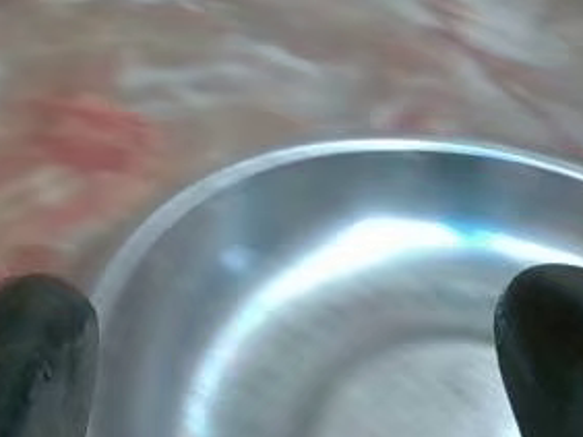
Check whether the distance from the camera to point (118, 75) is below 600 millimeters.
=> Yes
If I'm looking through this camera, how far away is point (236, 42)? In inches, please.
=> 13.1 inches
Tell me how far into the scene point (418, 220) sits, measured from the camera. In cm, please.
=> 22.7 centimeters
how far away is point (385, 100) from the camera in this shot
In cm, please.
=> 31.7 centimeters
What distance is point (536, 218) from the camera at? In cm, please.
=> 23.2 centimeters
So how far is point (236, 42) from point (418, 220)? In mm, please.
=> 137 millimeters
